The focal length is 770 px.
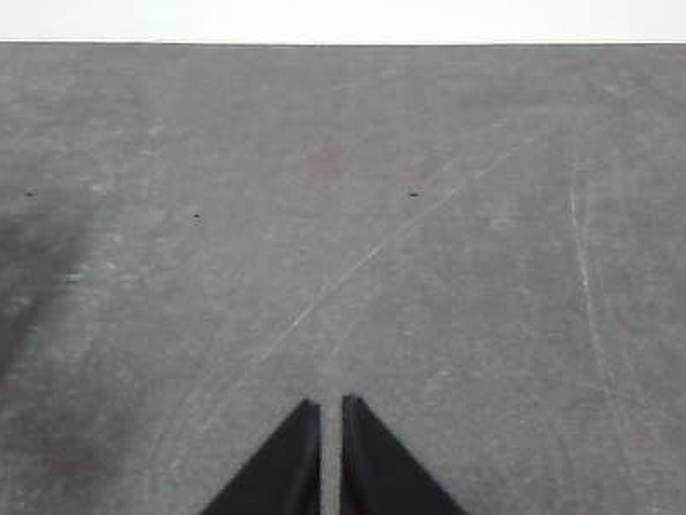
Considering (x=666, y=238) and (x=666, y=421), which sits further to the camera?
(x=666, y=238)

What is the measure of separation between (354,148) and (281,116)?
7.7cm

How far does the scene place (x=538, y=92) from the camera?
0.608 m

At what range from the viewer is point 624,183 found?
1.566 ft

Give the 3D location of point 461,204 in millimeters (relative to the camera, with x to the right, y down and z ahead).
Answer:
(69, -31, 452)

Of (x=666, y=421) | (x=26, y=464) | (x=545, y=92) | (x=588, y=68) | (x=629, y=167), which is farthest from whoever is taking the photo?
(x=588, y=68)

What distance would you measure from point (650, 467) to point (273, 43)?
0.525m

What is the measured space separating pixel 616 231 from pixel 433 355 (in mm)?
154

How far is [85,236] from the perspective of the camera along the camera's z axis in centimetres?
41.2

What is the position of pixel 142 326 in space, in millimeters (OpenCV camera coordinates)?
(-91, 31, 350)

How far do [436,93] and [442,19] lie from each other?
0.122 meters

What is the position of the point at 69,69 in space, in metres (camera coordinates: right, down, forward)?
(-0.224, -0.154, 0.631)

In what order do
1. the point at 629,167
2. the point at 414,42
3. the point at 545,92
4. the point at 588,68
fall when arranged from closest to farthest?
the point at 629,167
the point at 545,92
the point at 588,68
the point at 414,42

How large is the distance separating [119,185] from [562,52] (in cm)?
42.8

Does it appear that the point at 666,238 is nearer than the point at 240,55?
Yes

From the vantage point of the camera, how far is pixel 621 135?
0.539 m

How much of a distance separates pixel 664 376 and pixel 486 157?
21.5 cm

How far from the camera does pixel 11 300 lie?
364mm

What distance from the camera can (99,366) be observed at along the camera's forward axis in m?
0.326

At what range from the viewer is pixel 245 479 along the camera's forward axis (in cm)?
9.4

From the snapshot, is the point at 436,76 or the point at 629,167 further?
the point at 436,76

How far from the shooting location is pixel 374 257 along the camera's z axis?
402 mm

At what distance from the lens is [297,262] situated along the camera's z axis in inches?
15.57
